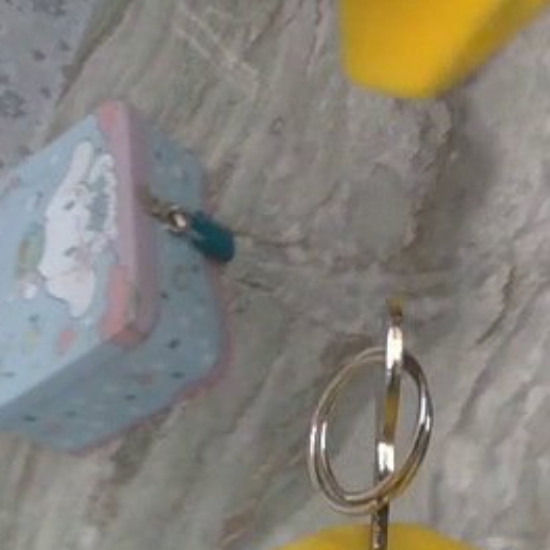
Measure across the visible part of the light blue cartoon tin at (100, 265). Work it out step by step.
Physical size: about 20.2 cm
Edges: (80, 449), (119, 104)
Size in pixels = sqrt((119 - 80)^2 + (449 - 104)^2) = 347 px
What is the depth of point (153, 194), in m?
0.459
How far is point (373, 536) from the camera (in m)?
0.085
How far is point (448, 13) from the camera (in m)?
0.121
